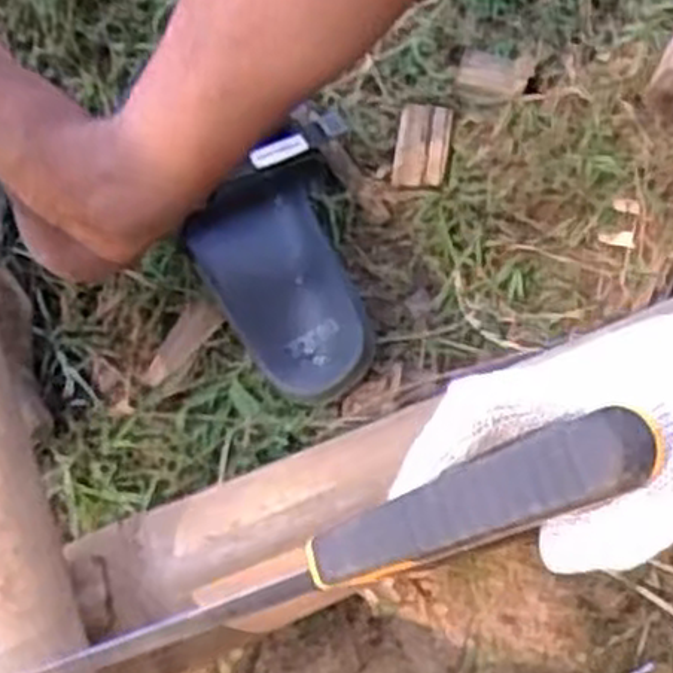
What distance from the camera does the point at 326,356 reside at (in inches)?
30.07

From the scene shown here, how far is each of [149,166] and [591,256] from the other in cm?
33.6

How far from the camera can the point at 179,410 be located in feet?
2.581

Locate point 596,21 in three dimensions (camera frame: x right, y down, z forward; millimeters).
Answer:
(208, -253, 835)

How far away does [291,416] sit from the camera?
0.758 meters

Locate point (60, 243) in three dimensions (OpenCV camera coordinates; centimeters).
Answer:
(-16.8, -5.9, 68.9)

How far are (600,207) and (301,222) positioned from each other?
0.222 metres

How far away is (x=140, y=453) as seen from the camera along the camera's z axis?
77.3cm

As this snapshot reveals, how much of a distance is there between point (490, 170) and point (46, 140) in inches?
12.92

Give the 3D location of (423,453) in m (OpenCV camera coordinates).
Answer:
(0.031, 0.041, 0.382)

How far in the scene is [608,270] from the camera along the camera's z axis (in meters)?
0.771

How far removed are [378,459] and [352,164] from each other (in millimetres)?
276

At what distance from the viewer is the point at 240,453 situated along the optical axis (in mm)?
750

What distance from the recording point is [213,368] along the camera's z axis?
0.798m

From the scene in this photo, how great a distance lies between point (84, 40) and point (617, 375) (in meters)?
0.600

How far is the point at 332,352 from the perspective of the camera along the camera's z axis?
2.504 ft

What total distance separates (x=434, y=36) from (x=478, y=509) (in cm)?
56.3

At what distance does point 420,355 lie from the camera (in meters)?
0.776
